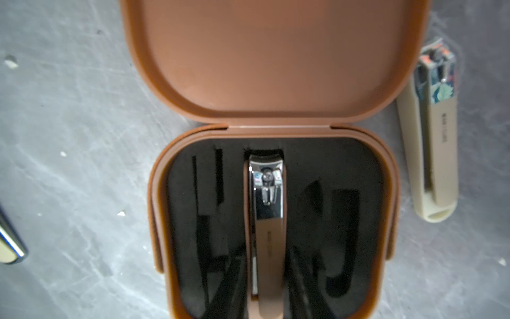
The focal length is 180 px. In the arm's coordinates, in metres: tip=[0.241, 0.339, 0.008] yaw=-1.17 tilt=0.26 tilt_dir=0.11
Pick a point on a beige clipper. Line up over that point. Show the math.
Beige clipper: pixel (433, 138)
Going straight down, the gripper lands at: (258, 259)
Gap right in the image ≈ 0.072 m
Gap up in the image ≈ 0.062 m
Image right, in the arm's axes = (cos(yaw), sin(yaw)) = (cos(-1.17), sin(-1.17)) = (0.390, -0.921)
Image up, in the arm's axes = (-sin(yaw), cos(yaw)) = (0.921, 0.390)
Move = gap right · image right + gap up · image up = 0.072 · (0.390, -0.921) + 0.062 · (0.921, 0.390) = (0.085, -0.042) m
Target = tip + move = (0.241, 0.339) + (0.085, -0.042) = (0.326, 0.297) m
Length of the move = √(0.085² + (-0.042)²) = 0.095 m
Lined up to begin with (within 0.02 m)? 0.095 ≥ 0.02, so no
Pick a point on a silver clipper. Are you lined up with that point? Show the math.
Silver clipper: pixel (266, 193)
Going straight down, the gripper lands at: (258, 259)
Gap right in the image ≈ 0.001 m
Gap up in the image ≈ 0.043 m
Image right, in the arm's axes = (cos(yaw), sin(yaw)) = (cos(-1.17), sin(-1.17)) = (0.390, -0.921)
Image up, in the arm's axes = (-sin(yaw), cos(yaw)) = (0.921, 0.390)
Move = gap right · image right + gap up · image up = 0.001 · (0.390, -0.921) + 0.043 · (0.921, 0.390) = (0.040, 0.016) m
Target = tip + move = (0.241, 0.339) + (0.040, 0.016) = (0.281, 0.355) m
Length of the move = √(0.040² + 0.016²) = 0.043 m
Lined up (within 0.02 m)? 0.043 ≥ 0.02, so no
